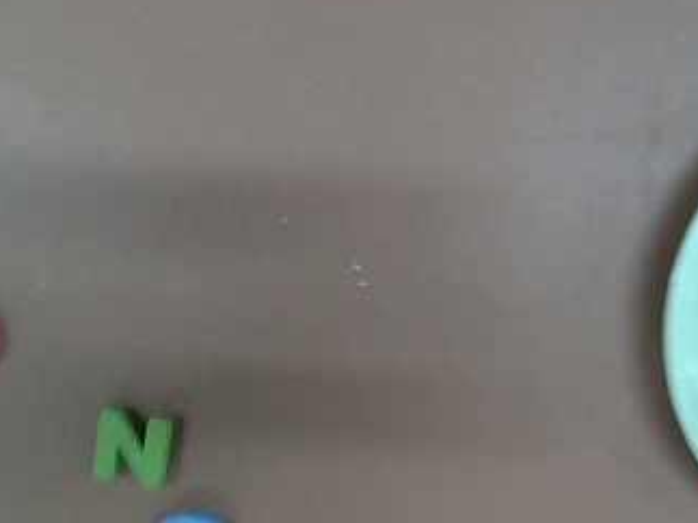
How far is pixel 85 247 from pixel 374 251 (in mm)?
123

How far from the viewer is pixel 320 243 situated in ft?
1.159

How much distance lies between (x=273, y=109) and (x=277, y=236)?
0.052m

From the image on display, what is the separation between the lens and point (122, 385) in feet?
1.218

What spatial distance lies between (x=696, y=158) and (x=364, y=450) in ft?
0.607

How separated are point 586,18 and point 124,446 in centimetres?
26.2

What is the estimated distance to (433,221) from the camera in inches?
13.61

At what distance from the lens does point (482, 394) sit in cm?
34.8

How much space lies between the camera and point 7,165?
14.53 inches

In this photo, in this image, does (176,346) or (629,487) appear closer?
(629,487)

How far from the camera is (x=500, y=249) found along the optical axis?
0.343 meters

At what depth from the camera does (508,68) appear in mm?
336

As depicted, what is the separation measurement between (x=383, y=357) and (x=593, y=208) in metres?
0.107

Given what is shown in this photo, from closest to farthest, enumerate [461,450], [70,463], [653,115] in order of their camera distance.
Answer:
[653,115] → [461,450] → [70,463]

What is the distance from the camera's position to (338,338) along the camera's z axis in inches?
14.00

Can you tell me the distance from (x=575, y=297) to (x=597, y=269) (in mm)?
15

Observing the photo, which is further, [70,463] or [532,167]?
[70,463]

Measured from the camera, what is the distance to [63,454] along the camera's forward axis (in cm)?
37.8

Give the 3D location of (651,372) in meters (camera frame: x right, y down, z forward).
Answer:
(0.127, 0.047, 0.337)

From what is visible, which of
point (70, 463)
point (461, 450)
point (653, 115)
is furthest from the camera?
point (70, 463)

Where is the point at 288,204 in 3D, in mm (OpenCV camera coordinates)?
(-24, -23, 354)

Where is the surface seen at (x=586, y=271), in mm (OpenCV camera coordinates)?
(99, 4, 338)

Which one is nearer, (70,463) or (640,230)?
(640,230)
